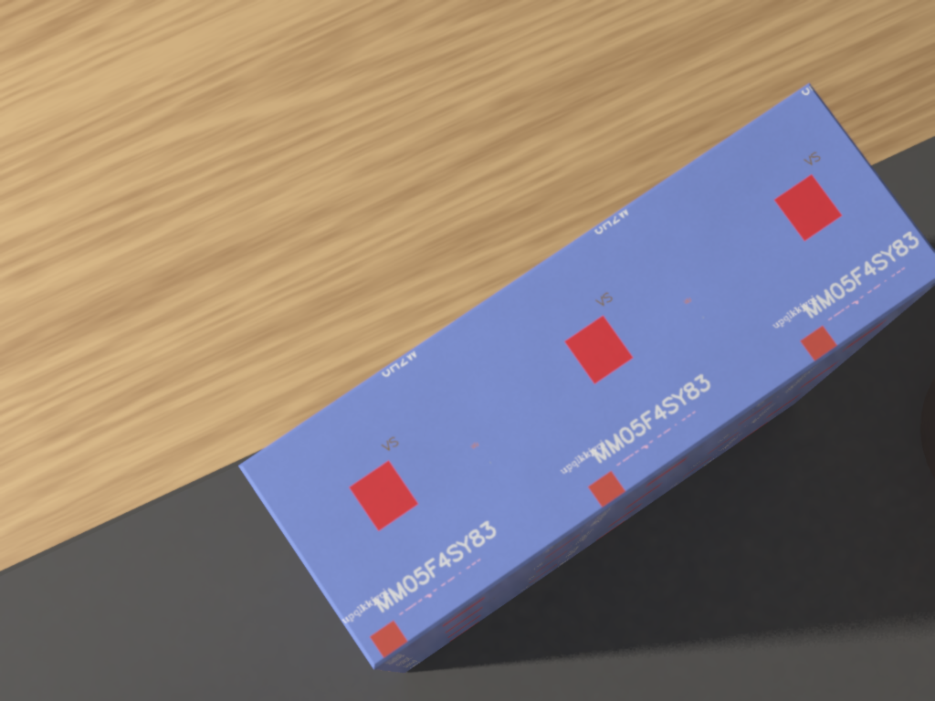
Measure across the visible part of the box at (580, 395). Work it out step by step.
Real size ~ 15.6 cm
Opposite edges: (312, 575), (888, 189)
Size in the image = sqrt((888 - 312)**2 + (575 - 189)**2) = 693 px
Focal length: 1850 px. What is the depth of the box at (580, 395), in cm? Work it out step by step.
Depth = focal length * real size / size in the image = 1850 * 15.6 / 693 = 41.6 cm
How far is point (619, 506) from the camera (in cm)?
44.5
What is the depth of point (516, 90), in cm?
151.7
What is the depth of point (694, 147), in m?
1.509
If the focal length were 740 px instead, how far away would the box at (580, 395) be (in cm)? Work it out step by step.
Depth = focal length * real size / size in the image = 740 * 15.6 / 693 = 16.7 cm
